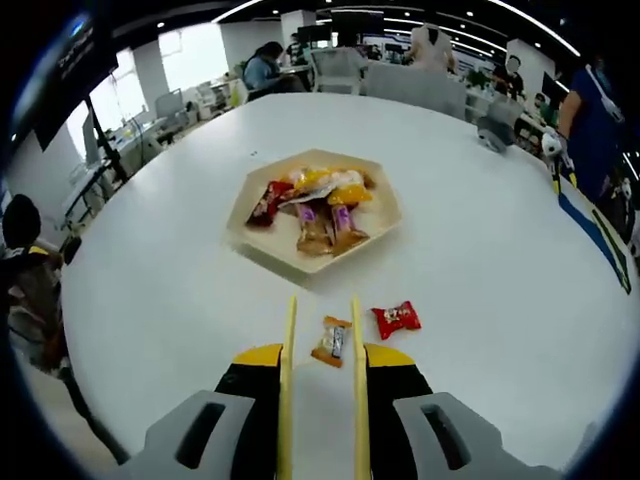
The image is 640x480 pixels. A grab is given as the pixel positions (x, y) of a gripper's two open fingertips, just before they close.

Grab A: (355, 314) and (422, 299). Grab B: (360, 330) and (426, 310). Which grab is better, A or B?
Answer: B

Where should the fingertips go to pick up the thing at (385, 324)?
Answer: [[382, 296], [407, 348]]

